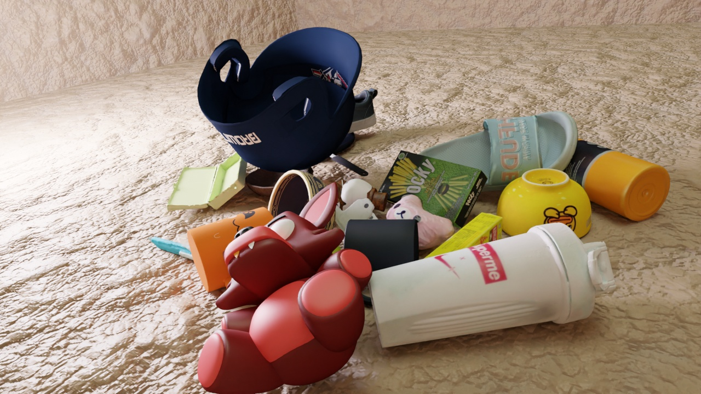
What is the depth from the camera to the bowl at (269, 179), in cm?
86.3
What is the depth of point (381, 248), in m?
0.531
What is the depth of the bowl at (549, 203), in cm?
65.4
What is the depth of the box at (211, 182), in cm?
89.3
